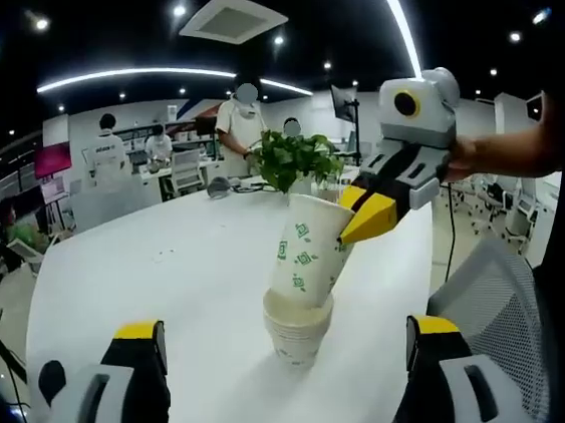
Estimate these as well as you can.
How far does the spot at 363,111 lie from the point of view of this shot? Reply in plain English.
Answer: The depth of the spot at 363,111 is 197.1 in.
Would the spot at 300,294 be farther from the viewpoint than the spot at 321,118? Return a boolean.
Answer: false
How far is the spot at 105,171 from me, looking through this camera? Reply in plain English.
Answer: The spot at 105,171 appears at a camera distance of 62.6 in.
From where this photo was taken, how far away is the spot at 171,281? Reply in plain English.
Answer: The camera sees the spot at 171,281 at a depth of 15.9 in.
